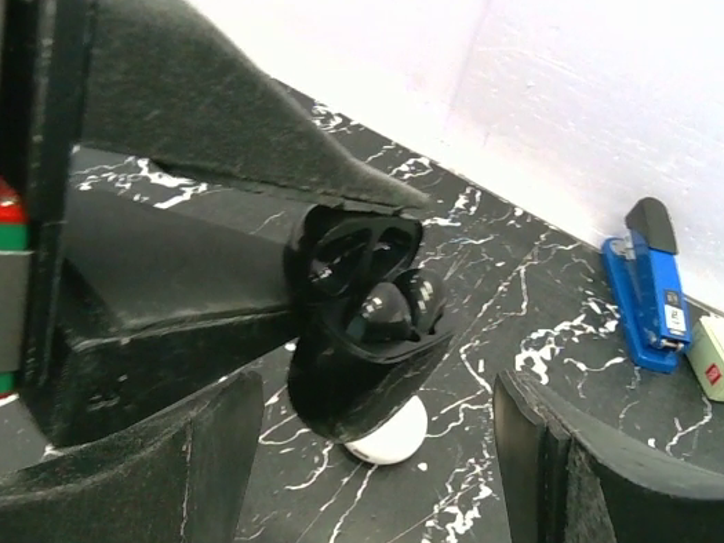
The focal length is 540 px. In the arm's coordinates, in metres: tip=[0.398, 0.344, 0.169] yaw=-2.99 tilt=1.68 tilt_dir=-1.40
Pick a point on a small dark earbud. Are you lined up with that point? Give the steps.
Small dark earbud: at (422, 285)
Where the gripper would land if it went straight down: (377, 379)
Offset right in the picture: about 0.004 m
Offset up in the picture: about -0.001 m
Picture right, in the arm's axes = (cos(yaw), sin(yaw)) = (cos(-2.99), sin(-2.99)) = (-0.989, -0.151)
Picture up, in the arm's axes = (-sin(yaw), cos(yaw)) = (0.151, -0.989)
Move = offset right * picture right + offset up * picture up = 0.004 * (-0.989, -0.151) + (-0.001) * (0.151, -0.989) = (-0.004, 0.000) m
Target = tip + move = (0.398, 0.344) + (-0.004, 0.000) = (0.394, 0.344) m
Distance to move = sqrt((-0.004)^2 + 0.000^2) = 0.004 m
Lined up (within 0.02 m)? 0.004 < 0.02, so yes
